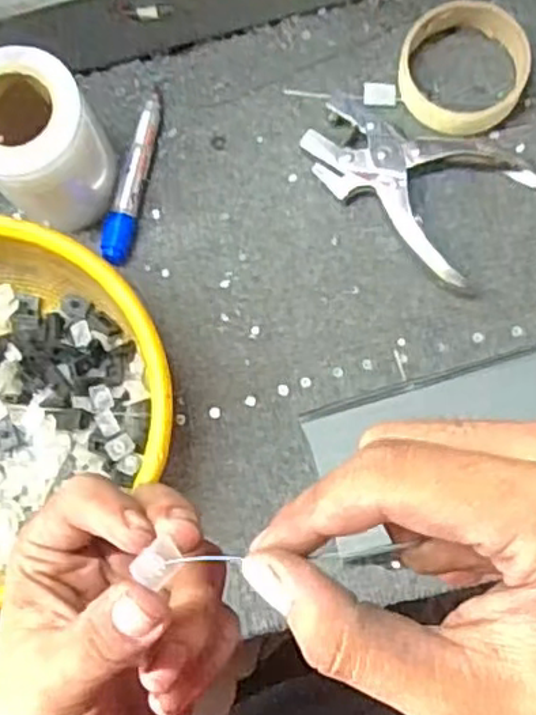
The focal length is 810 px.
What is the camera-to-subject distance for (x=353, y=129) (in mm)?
574

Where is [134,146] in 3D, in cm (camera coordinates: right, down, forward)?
(-9.3, -14.5, 57.5)

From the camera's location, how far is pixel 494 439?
221 millimetres

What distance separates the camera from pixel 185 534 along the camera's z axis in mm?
240

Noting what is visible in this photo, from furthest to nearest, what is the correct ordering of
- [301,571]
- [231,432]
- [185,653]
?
[231,432], [185,653], [301,571]

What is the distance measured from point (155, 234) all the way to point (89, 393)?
0.415 ft

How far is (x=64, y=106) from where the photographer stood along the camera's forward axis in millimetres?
496

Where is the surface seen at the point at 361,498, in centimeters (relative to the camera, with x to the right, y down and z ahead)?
(2.4, 3.6, 20.7)

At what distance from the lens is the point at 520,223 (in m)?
0.565

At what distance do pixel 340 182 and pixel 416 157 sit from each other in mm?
54

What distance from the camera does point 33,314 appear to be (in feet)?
1.791

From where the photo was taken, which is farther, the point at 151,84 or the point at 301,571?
the point at 151,84

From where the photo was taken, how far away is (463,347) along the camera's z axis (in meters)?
0.551

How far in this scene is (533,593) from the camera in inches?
7.71

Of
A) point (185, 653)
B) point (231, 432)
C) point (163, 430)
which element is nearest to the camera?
point (185, 653)

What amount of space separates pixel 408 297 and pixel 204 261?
0.143 m

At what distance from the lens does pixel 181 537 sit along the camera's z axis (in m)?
0.239

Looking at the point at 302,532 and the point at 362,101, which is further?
the point at 362,101

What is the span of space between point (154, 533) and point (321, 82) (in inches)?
17.23

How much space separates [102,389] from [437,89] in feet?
1.026

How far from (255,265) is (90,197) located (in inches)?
4.75

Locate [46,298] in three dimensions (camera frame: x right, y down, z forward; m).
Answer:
(-0.149, -0.039, 0.553)

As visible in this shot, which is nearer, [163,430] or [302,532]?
[302,532]
